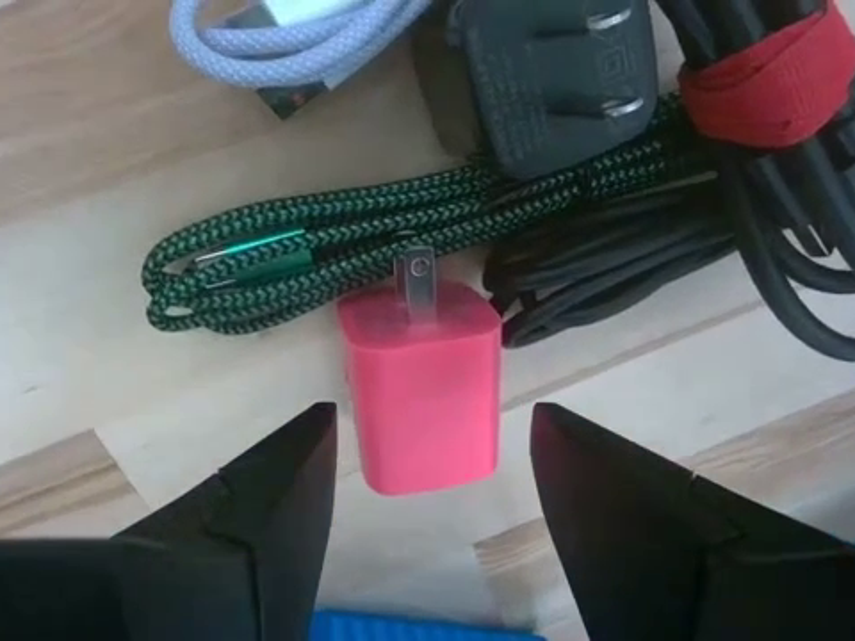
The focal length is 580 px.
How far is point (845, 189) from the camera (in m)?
0.104
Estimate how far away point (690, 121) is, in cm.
12.7
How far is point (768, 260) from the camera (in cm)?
11.8
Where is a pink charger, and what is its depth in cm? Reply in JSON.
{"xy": [421, 328], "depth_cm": 12.1}
